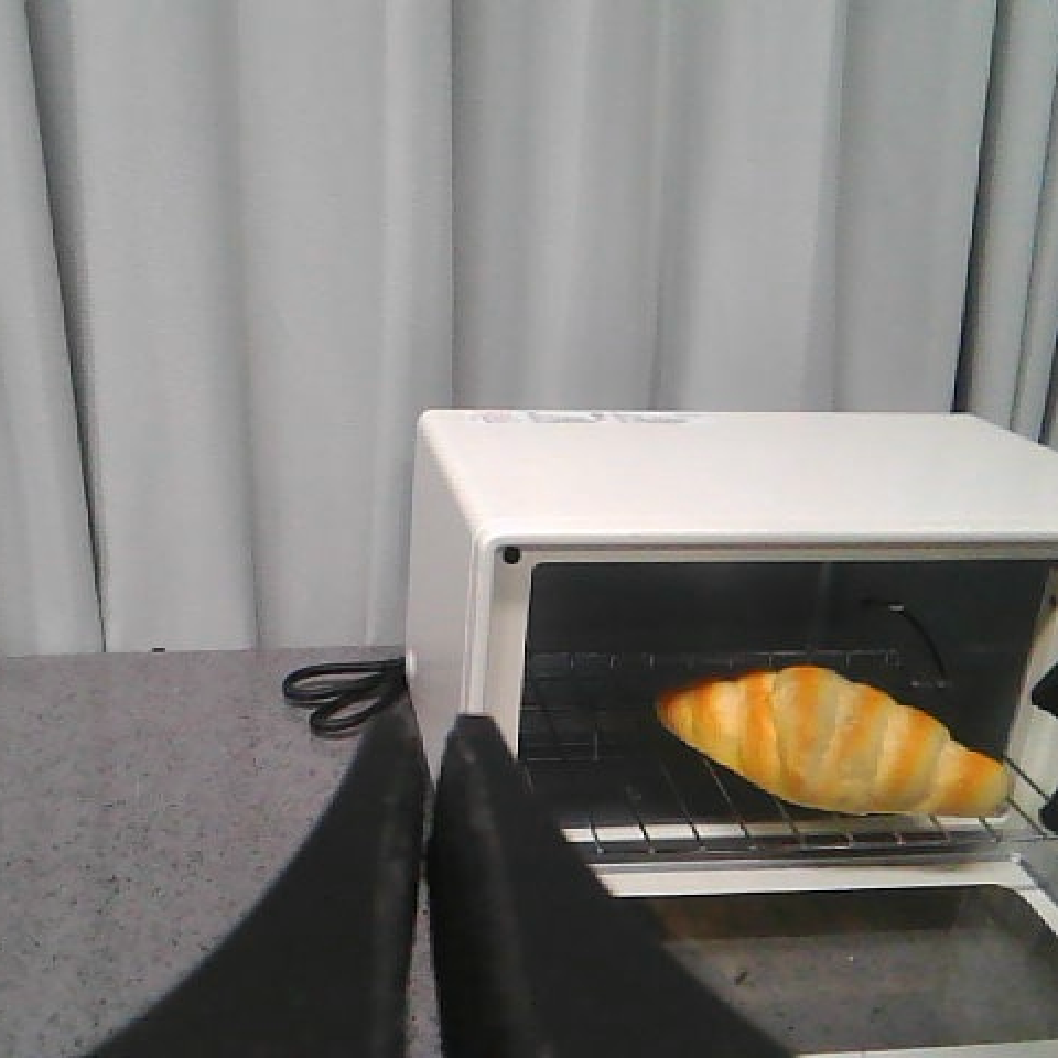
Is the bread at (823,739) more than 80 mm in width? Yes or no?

No

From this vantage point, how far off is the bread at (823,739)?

About 0.474 m

